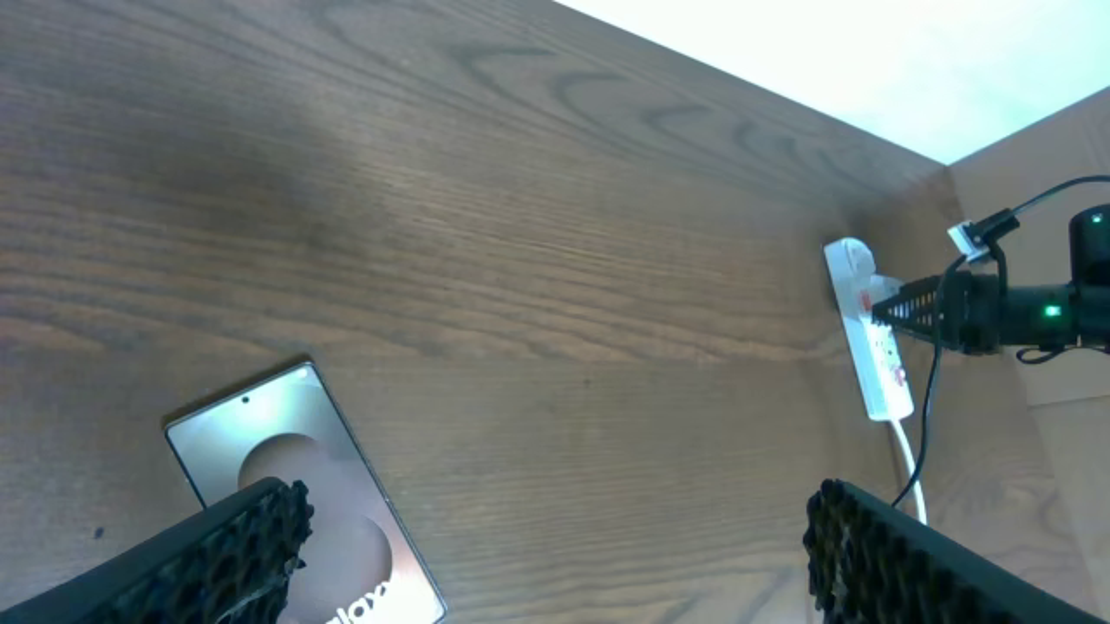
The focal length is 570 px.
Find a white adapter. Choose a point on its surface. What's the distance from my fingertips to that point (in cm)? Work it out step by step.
Where the fingertips would meet: pixel (554, 511), depth ≈ 9.5 cm
White adapter: pixel (861, 286), depth ≈ 61.0 cm
Forward = object depth − fingertip depth = 61.0 − 9.5 = 51.5 cm
Right of the fingertips ≈ 32.8 cm
Down from the fingertips ≈ -6.2 cm
Straight-line distance = √(forward² + right² + down²) = √(51.5² + 32.8² + (-6.2)²) = 61.4 cm
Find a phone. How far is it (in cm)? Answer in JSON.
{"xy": [267, 432], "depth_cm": 29.3}
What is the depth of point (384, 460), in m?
0.329
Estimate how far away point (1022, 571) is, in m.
0.682
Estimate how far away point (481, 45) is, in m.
0.469
